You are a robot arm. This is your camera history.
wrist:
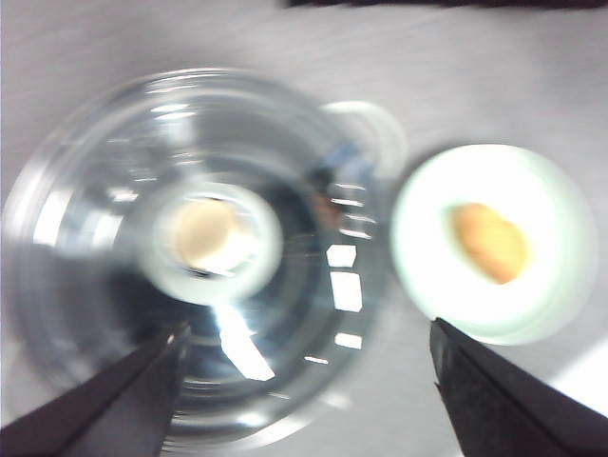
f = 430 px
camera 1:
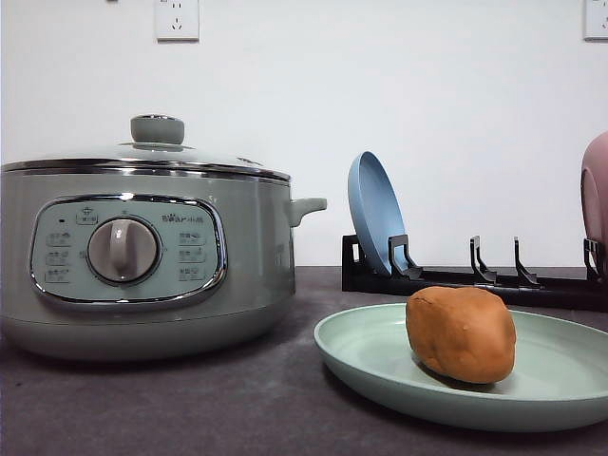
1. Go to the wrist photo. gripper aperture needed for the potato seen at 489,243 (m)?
0.053
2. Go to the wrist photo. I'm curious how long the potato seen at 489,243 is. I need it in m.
0.088
